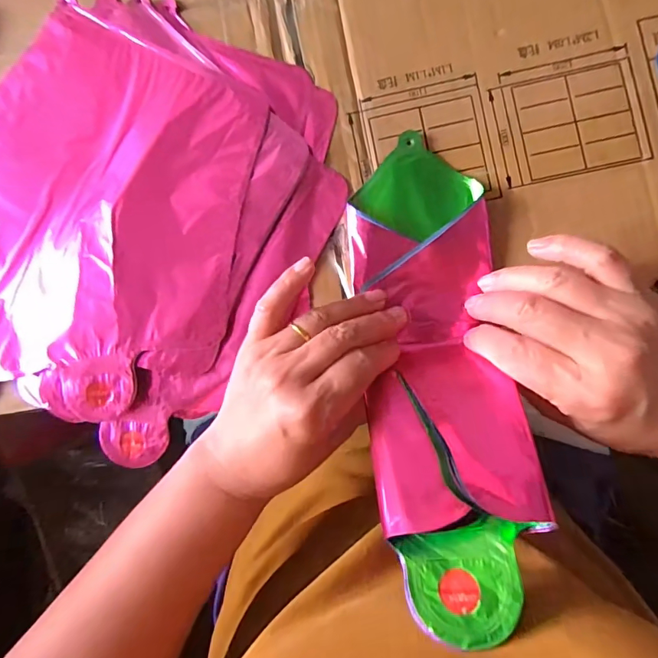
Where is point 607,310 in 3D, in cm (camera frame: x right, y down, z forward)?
(12.9, -0.9, 20.4)

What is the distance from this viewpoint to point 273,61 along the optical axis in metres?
0.28

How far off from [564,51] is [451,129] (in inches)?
3.22

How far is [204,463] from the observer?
244 mm

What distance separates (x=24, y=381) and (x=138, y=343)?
8.1 centimetres

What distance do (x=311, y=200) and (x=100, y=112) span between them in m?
0.15

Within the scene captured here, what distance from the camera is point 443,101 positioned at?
0.27 metres

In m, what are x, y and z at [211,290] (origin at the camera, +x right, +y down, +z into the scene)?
(-0.073, -0.024, 0.270)

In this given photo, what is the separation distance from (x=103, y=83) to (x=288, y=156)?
5.37 inches

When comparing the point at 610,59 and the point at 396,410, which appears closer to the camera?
the point at 396,410

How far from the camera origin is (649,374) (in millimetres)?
196

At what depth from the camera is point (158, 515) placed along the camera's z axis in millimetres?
240

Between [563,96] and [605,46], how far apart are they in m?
0.04

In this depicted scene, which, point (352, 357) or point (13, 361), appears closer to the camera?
point (352, 357)

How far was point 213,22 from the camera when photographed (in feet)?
0.96

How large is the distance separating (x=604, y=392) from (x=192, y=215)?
241mm

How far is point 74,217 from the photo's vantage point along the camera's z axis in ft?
0.92

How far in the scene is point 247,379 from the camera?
0.768 feet

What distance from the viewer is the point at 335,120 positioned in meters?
0.28

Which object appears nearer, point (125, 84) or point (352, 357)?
point (352, 357)

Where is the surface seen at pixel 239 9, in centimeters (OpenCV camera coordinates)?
(-6.1, -21.7, 29.2)
